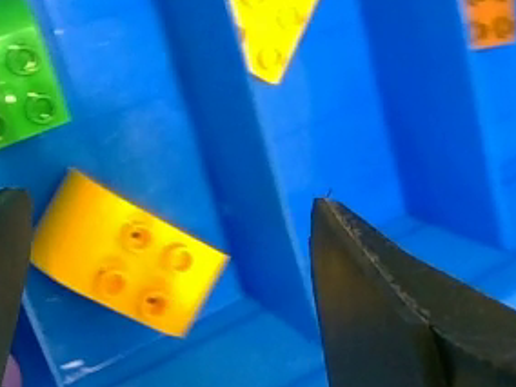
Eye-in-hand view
Is the yellow-orange block at x=129, y=253 broader than 0.05 meters?
[A] No
[B] Yes

[A]

Which side of the image should the yellow-orange block at x=129, y=253 move toward to become horizontally centred?
[A] left
[B] right

[B]

